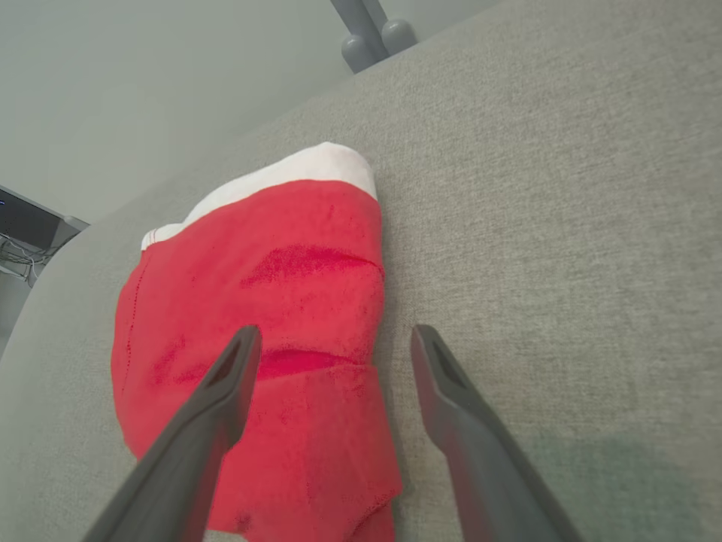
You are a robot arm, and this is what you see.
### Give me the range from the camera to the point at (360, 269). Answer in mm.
146 mm

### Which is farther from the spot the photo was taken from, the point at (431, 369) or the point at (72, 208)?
the point at (72, 208)

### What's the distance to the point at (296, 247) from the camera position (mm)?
153 mm

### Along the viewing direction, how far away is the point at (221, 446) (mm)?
72 mm

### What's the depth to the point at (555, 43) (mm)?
202 mm

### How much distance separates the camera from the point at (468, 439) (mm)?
71 mm

